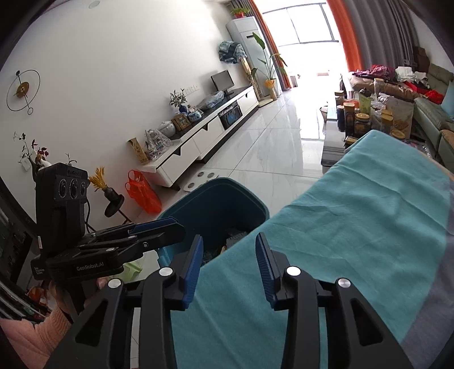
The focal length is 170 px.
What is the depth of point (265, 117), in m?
2.298
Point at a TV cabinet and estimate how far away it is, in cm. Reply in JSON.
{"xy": [204, 133], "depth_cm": 182.5}
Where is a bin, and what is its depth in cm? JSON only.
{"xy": [227, 184], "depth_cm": 36.3}
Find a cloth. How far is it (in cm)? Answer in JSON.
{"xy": [369, 212], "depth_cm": 14.3}
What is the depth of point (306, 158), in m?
1.376
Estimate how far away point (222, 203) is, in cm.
39.9
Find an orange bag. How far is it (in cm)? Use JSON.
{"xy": [143, 195], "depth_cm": 142.8}
